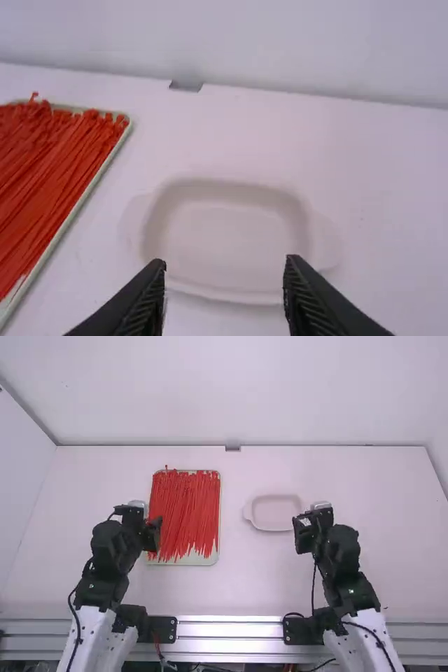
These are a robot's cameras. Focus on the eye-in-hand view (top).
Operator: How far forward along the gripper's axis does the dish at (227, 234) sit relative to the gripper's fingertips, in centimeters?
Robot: 19.8 cm or so.
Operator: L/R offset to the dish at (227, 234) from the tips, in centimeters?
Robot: Around 0.1 cm right.
